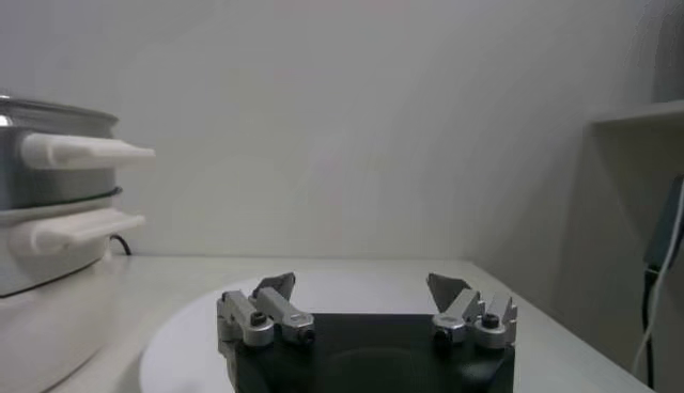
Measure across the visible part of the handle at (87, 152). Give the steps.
Physical span ~ 2.2 cm
Edge pixels: (86, 168), (88, 137)
Span in pixels = sqrt((88 - 86)**2 + (168 - 137)**2) = 31 px
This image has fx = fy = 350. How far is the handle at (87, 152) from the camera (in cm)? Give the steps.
Distance from the camera = focal length * physical span / span in pixels = 350 * 2.2 / 31 = 24.8 cm
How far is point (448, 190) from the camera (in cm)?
65.3
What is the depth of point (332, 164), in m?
0.63
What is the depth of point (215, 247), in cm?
63.3
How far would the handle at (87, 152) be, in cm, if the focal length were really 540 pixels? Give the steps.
Distance from the camera = focal length * physical span / span in pixels = 540 * 2.2 / 31 = 38.3 cm
